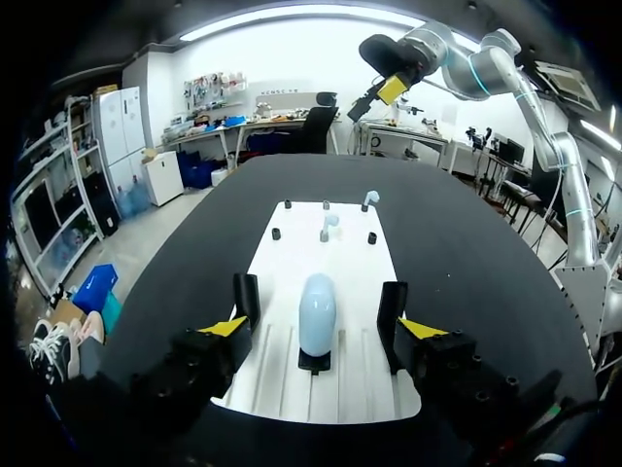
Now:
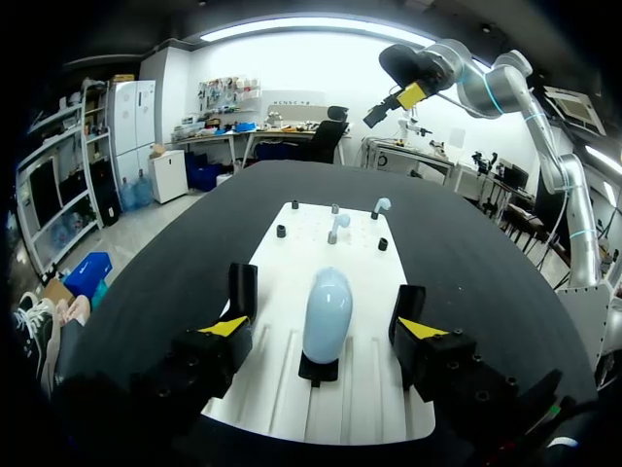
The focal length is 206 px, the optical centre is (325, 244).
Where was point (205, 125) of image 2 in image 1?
[194, 124]
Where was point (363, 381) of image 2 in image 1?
[355, 368]
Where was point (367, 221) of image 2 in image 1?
[358, 214]
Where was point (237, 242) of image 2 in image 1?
[236, 245]
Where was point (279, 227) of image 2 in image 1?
[274, 230]
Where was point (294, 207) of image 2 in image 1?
[287, 207]
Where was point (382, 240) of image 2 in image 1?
[371, 235]
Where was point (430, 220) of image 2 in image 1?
[421, 206]
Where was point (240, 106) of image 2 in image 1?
[228, 100]
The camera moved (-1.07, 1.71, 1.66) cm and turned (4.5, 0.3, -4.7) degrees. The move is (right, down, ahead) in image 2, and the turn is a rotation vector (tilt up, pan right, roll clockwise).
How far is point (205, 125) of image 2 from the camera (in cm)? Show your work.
In image 1: (194, 124)
Lens distortion: too large to triangulate
Estimated depth ≈ 244.2 cm
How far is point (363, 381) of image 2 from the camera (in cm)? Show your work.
In image 1: (355, 368)
Lens distortion: too large to triangulate
Estimated depth ≈ 11.0 cm
